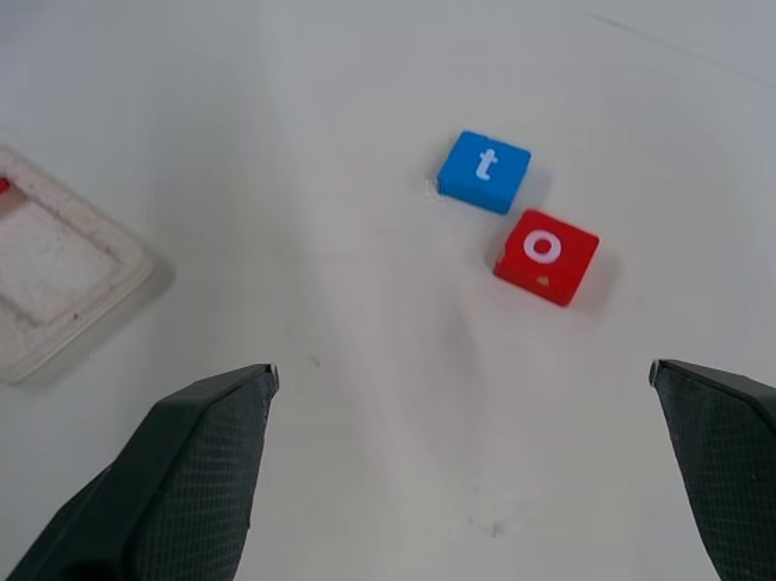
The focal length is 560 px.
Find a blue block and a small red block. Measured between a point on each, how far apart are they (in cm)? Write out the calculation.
Blue block: pixel (483, 171), depth: about 22.0 cm
Small red block: pixel (546, 258), depth: about 20.3 cm
Offset across the image: about 4.3 cm
Depth offset = 22.0 - 20.3 = 1.7 cm
Total distance = sqrt(offset across the image^2 + depth offset^2) = sqrt(4.3^2 + 1.7^2) = 4.6 cm
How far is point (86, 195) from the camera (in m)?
0.218
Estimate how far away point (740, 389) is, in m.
0.077
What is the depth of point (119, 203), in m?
0.218
